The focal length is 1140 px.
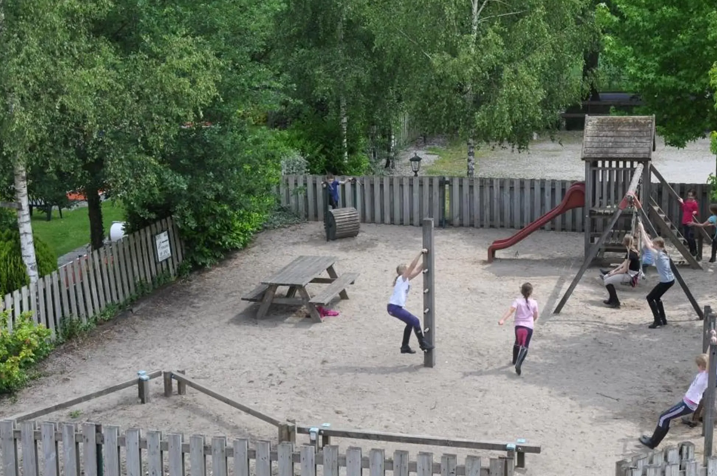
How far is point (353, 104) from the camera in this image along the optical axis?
28591mm

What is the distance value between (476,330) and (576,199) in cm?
610

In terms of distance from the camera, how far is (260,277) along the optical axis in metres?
21.6

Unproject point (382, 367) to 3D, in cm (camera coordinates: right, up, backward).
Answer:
(35, -185, -1633)

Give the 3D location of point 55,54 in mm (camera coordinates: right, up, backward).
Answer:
(-4404, 2662, -16709)

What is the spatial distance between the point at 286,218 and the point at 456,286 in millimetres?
6296

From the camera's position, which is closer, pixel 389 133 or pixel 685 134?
pixel 685 134

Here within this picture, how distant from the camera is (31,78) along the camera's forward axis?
1623cm

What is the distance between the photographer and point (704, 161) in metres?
34.8

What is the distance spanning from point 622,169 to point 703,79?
308 centimetres

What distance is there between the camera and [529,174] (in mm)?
32493

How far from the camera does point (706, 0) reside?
898 inches

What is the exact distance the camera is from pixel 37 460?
11388mm

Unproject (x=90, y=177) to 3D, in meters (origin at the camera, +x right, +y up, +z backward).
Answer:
(-4.35, 0.99, -18.67)

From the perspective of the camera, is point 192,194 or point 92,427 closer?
point 92,427

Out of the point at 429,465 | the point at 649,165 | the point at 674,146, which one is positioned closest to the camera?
the point at 429,465

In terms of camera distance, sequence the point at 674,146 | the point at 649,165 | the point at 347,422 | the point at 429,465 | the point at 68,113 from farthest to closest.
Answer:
the point at 674,146 → the point at 649,165 → the point at 68,113 → the point at 347,422 → the point at 429,465

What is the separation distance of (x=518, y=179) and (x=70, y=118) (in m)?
11.3

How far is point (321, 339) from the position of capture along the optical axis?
58.2 ft

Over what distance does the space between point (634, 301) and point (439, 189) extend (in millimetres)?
7498

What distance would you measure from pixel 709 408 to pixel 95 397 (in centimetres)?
740

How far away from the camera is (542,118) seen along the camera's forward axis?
88.7ft

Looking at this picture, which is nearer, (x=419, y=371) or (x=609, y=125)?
(x=419, y=371)
